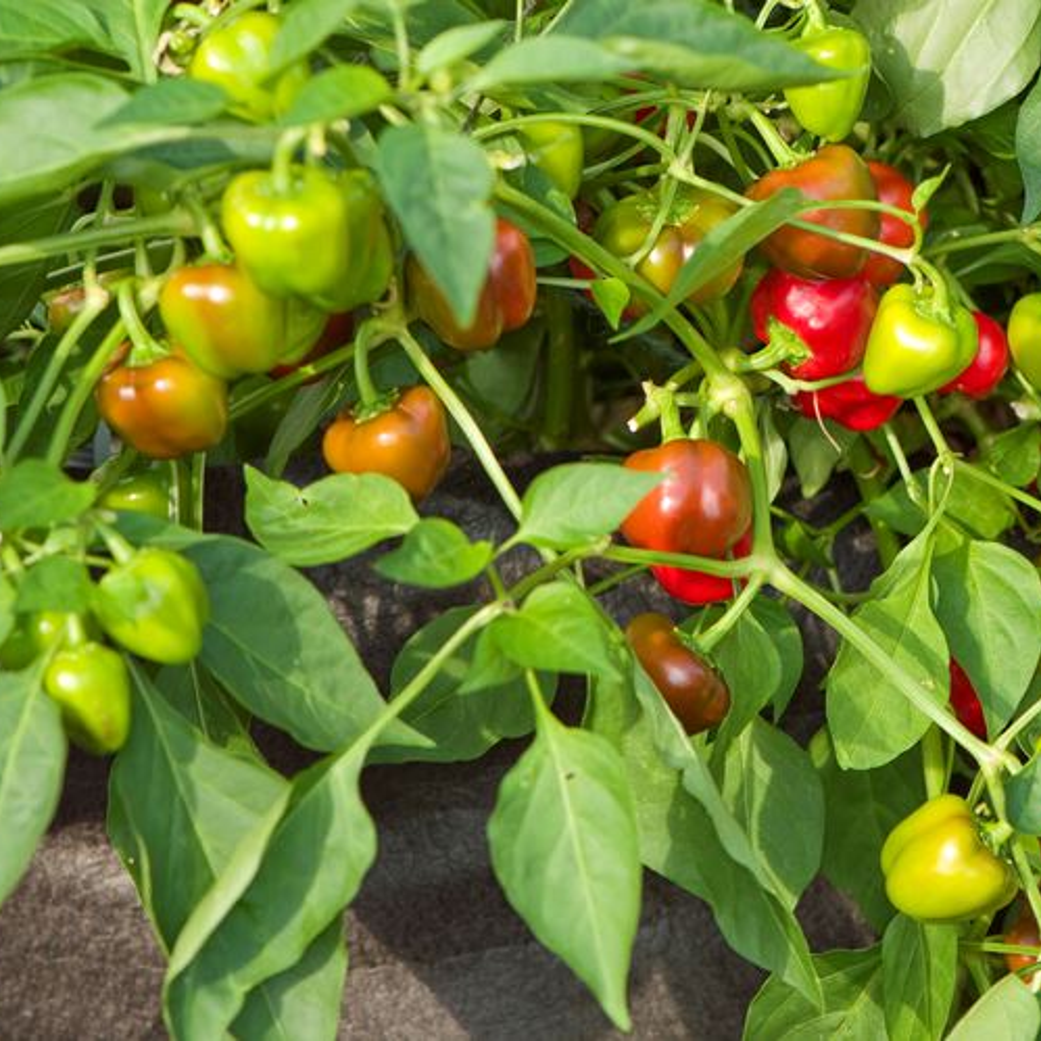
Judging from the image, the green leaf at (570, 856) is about 3.1 inches long.
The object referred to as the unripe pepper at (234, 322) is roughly 1.6 inches long.
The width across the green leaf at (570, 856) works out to 1.4 inches.
